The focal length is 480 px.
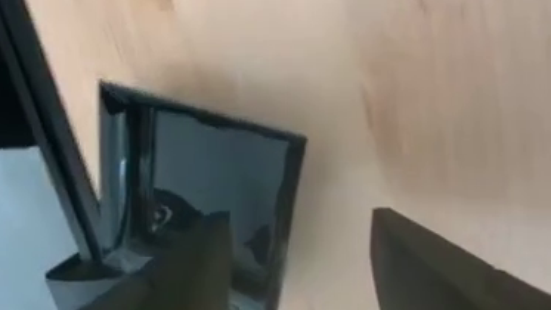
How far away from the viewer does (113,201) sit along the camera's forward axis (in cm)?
15.5

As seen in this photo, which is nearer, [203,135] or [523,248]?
[523,248]

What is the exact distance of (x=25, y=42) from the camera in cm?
15.4

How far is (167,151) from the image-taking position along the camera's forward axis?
14.0 centimetres

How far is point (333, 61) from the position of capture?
0.377 feet

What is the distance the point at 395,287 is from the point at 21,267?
1.586m

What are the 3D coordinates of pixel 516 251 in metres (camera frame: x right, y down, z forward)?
(0.055, 0.022, 0.112)

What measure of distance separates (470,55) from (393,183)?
3.5cm

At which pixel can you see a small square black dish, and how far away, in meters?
(219, 167), 0.133 meters

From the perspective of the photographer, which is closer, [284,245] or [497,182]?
[497,182]

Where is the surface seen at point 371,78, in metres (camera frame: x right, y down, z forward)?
(0.022, -0.018, 0.113)

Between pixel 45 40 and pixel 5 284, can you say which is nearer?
pixel 45 40

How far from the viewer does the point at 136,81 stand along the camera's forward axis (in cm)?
14.1

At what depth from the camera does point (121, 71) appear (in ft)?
0.465

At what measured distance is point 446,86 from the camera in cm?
10.6

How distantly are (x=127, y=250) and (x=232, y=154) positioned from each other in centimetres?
5.6

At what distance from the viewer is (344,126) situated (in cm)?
11.9
